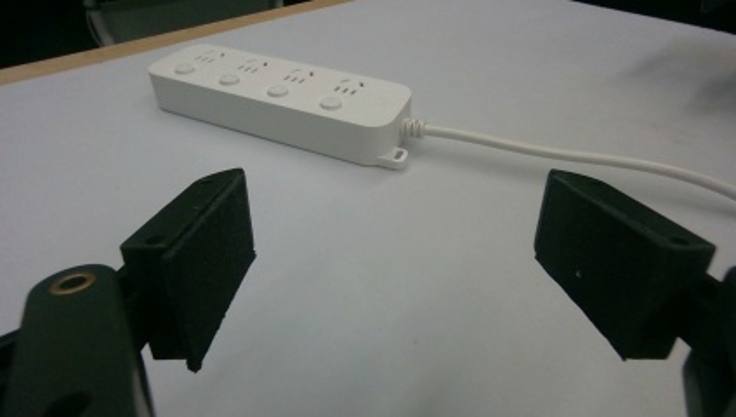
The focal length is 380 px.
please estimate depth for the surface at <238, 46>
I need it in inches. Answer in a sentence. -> The estimated depth of the surface at <238, 46> from the camera is 16.5 inches.
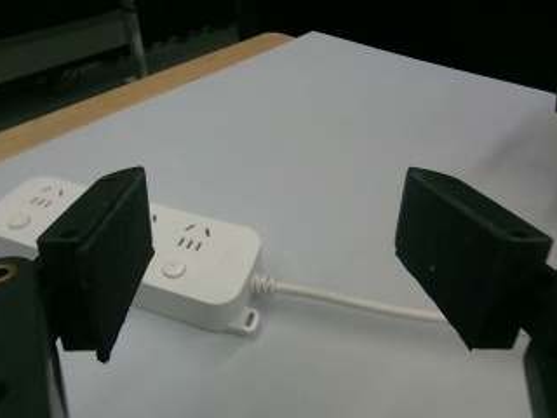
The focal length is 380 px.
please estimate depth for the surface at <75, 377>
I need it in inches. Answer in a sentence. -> The estimated depth of the surface at <75, 377> from the camera is 8.4 inches.
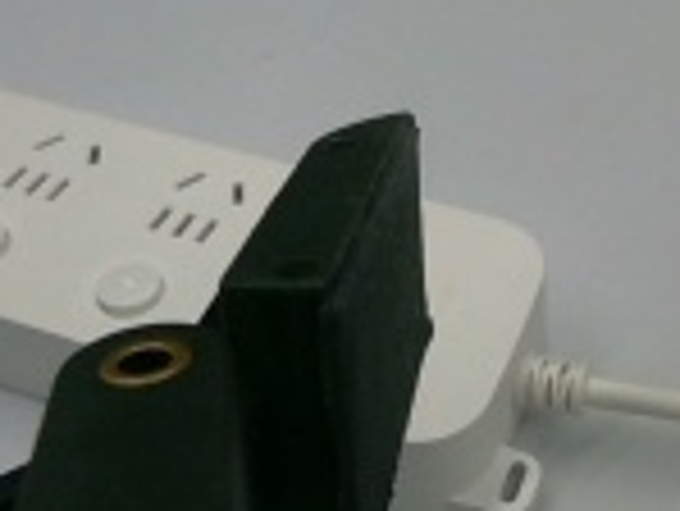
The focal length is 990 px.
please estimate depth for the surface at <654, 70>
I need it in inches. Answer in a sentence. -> The estimated depth of the surface at <654, 70> from the camera is 13.1 inches.
